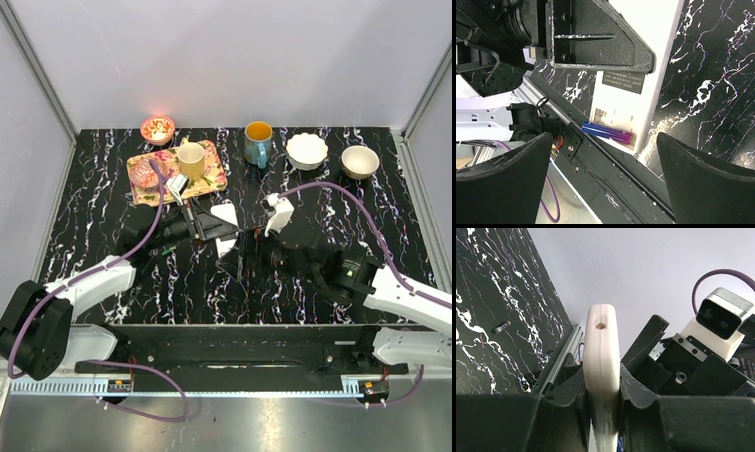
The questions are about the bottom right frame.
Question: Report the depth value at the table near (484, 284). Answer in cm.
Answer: 36.0 cm

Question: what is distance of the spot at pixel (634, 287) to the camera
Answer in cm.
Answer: 72.0 cm

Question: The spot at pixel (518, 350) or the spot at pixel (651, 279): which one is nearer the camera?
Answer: the spot at pixel (518, 350)

